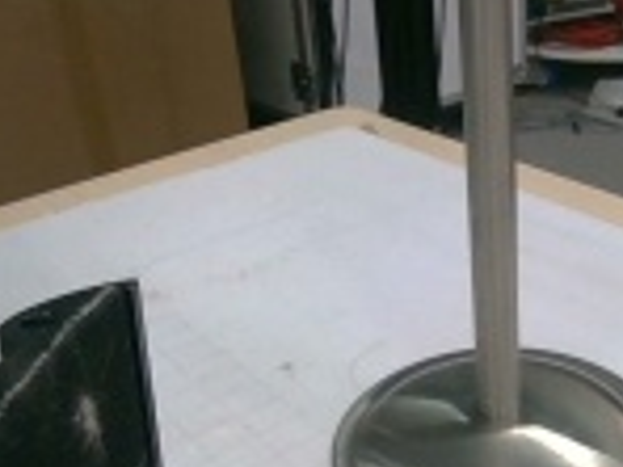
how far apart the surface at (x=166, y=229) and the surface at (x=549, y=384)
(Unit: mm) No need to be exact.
approx 330mm
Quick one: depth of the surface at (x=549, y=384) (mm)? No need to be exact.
Approximately 420mm.
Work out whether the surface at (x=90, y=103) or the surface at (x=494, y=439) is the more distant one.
That's the surface at (x=90, y=103).
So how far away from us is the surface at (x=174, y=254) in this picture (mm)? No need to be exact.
Approximately 622mm.
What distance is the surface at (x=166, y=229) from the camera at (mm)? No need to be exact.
663mm or so.
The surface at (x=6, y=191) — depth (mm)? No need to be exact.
The camera is 2077mm from the surface at (x=6, y=191).
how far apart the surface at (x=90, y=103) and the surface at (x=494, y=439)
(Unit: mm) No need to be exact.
1815mm or so.
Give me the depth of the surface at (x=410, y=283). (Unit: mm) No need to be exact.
About 544mm.
